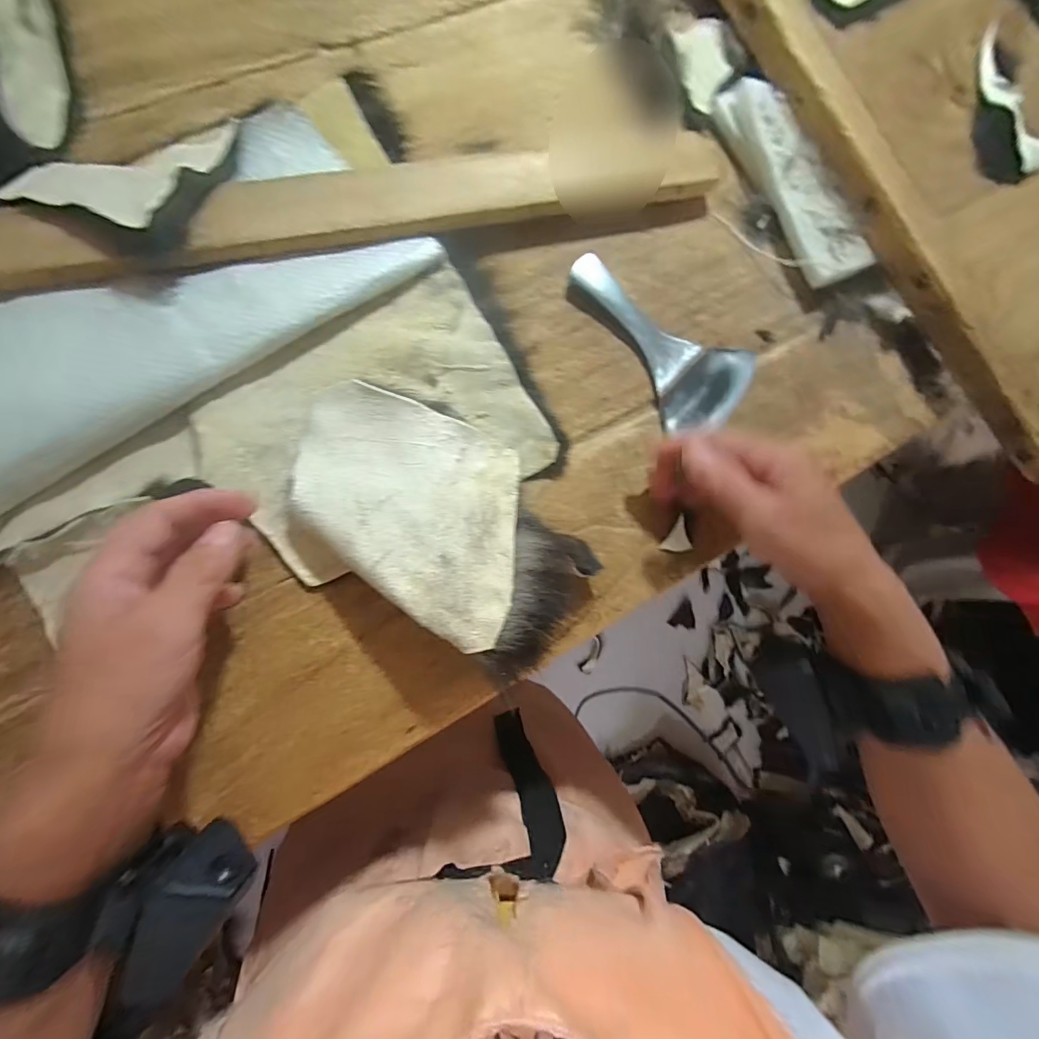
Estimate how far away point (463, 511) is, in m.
0.246
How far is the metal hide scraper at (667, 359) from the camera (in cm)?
32.5
